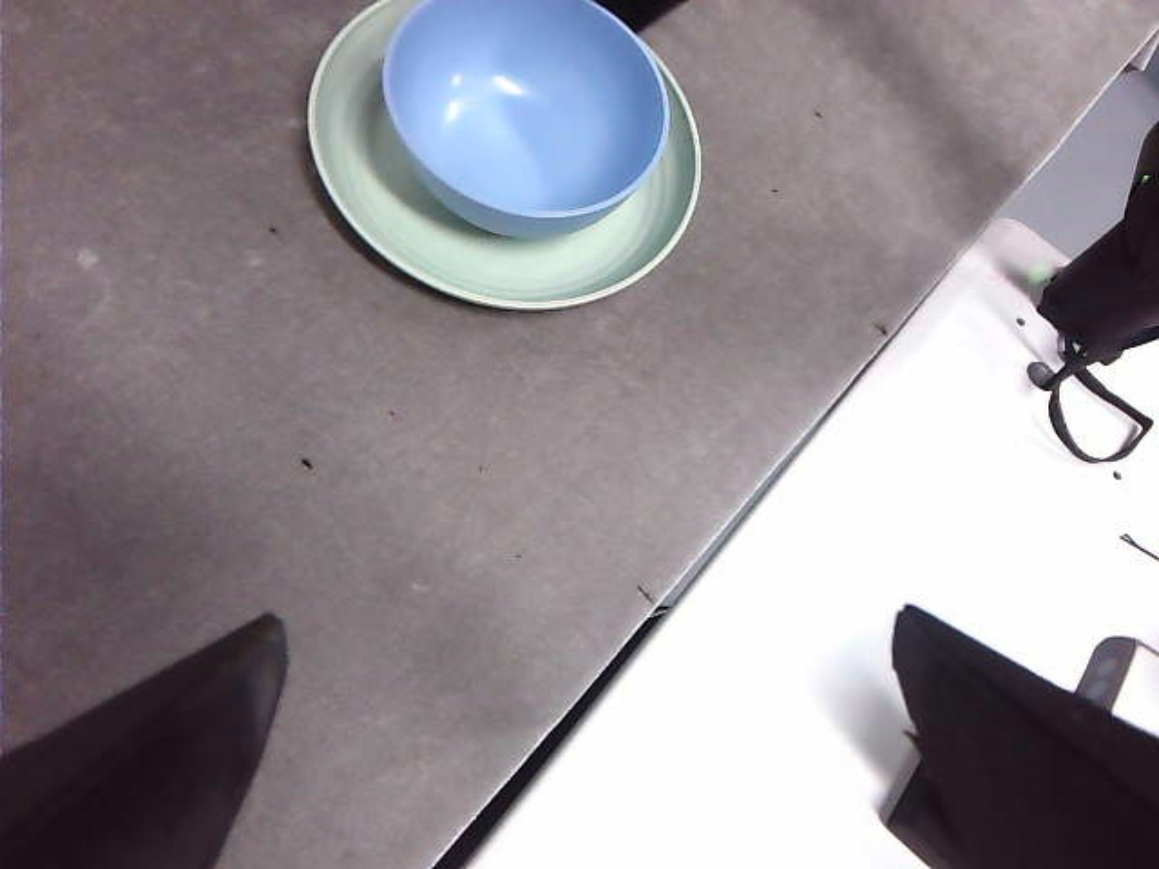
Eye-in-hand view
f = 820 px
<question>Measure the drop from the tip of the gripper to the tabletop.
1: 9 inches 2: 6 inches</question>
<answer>1: 9 inches</answer>
